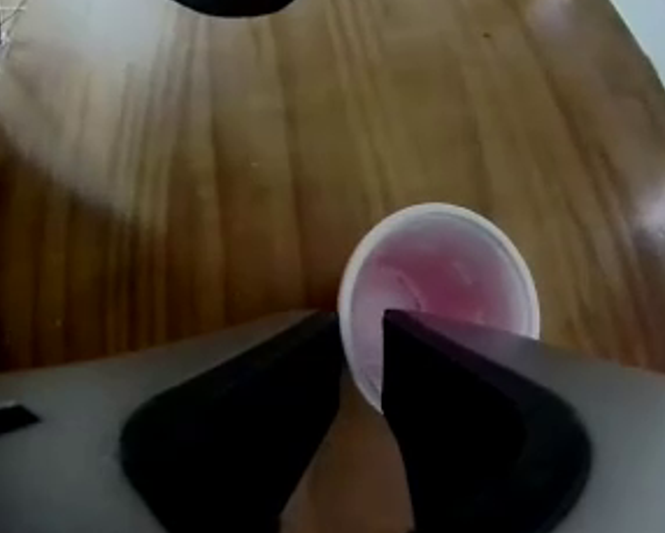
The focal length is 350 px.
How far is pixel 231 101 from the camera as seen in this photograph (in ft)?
0.709

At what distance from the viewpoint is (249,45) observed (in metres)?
0.222

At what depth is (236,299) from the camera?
200 mm

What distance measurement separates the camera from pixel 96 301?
0.637 feet

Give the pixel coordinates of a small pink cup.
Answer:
[447,275]

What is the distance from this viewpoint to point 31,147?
198 mm

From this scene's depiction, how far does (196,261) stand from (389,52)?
8.01 inches

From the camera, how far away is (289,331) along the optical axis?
0.106 metres

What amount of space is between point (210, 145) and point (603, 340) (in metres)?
0.296

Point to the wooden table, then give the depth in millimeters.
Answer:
[315,17], 231 millimeters

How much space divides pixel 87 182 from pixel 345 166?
16.9cm

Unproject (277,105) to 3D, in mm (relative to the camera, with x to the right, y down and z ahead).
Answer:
(-39, -106, 220)

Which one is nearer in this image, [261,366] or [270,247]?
[261,366]

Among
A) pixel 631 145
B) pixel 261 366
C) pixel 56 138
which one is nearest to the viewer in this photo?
pixel 261 366

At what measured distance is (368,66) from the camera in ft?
0.749

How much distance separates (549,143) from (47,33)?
0.428 metres

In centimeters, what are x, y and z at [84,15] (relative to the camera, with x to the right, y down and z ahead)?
(-21.9, -19.1, 21.1)

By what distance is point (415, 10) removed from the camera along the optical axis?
239 mm

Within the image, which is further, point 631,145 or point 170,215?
point 631,145
